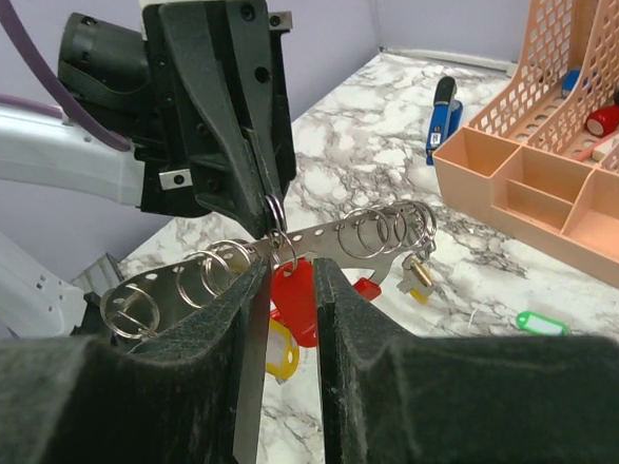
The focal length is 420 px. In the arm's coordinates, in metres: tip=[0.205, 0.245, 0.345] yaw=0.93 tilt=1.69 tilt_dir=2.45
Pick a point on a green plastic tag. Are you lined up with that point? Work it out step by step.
Green plastic tag: at (533, 322)
Spot straight below the gripper: (310, 293)
Offset right in the image ≈ 0.135 m
Offset up in the image ≈ 0.132 m (measured parallel to the ground, though from here the point appears below the landing spot)
Image right, in the arm's axes = (cos(yaw), sin(yaw)) = (cos(0.93), sin(0.93)) = (0.598, 0.802)
Image up, in the arm's axes = (-sin(yaw), cos(yaw)) = (-0.802, 0.598)
Move = offset right × image right + offset up × image up = 0.135 × (0.598, 0.802) + 0.132 × (-0.802, 0.598) = (-0.025, 0.187) m
Target = tip + move = (0.205, 0.245) + (-0.025, 0.187) = (0.180, 0.432) m
Length of the move = √((-0.025)² + 0.187²) = 0.189 m
Lined up (within 0.02 m)? 0.189 ≥ 0.02, so no
